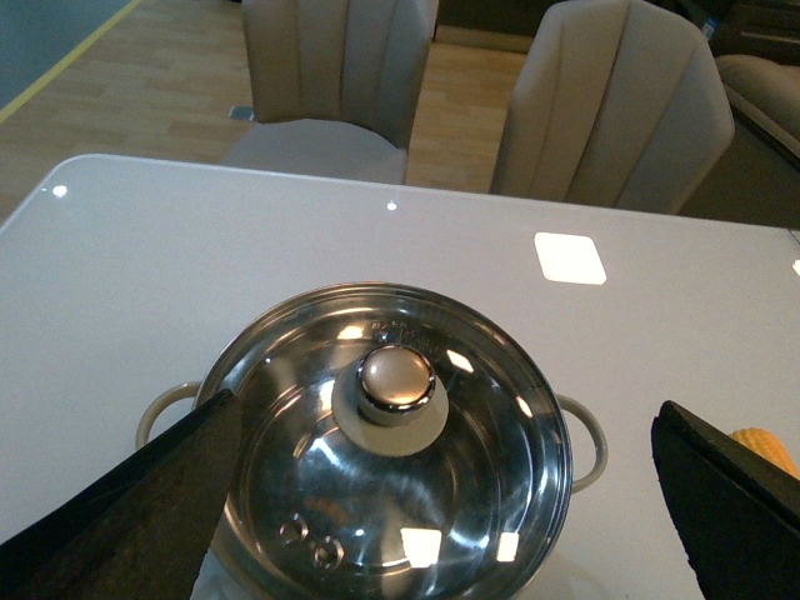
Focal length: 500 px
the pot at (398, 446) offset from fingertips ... left by 0.009 m, down by 0.138 m and forward by 0.125 m
